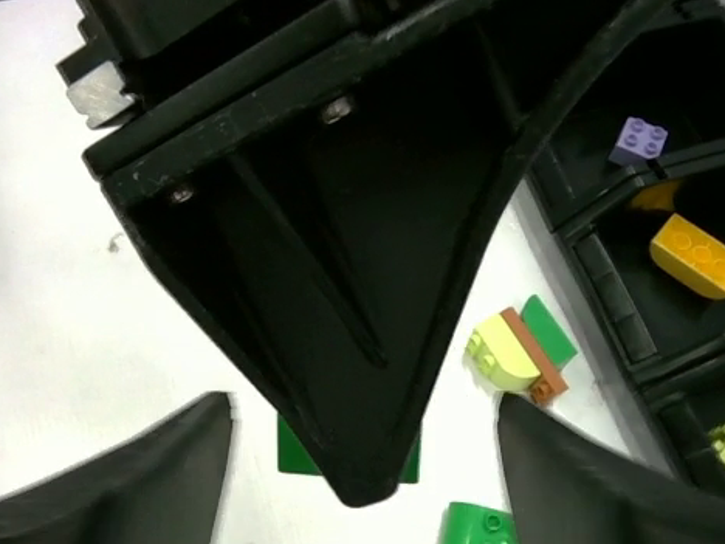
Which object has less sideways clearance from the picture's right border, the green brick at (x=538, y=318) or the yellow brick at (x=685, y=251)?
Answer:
The yellow brick
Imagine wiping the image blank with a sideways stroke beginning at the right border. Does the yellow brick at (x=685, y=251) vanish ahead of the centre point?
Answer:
Yes
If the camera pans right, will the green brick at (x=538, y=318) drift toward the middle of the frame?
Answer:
Yes
